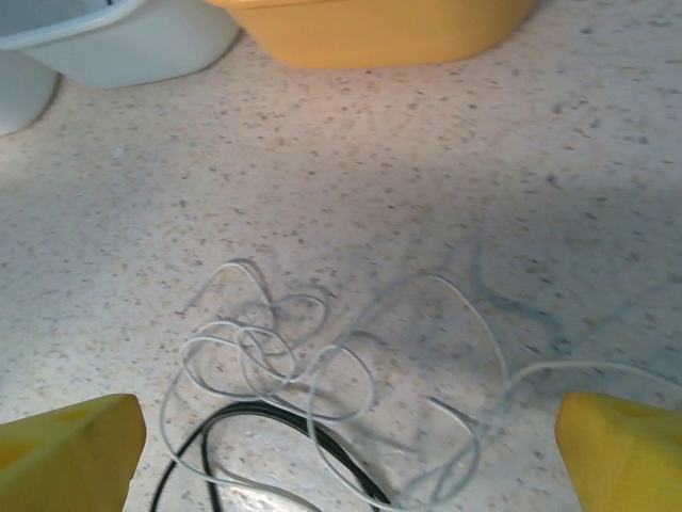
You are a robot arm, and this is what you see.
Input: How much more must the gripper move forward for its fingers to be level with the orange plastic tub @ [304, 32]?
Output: 13.1 cm in the pointing direction.
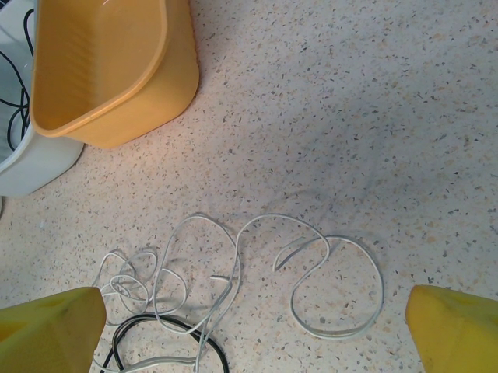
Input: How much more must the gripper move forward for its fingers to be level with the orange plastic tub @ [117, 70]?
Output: 30.2 cm in the pointing direction.
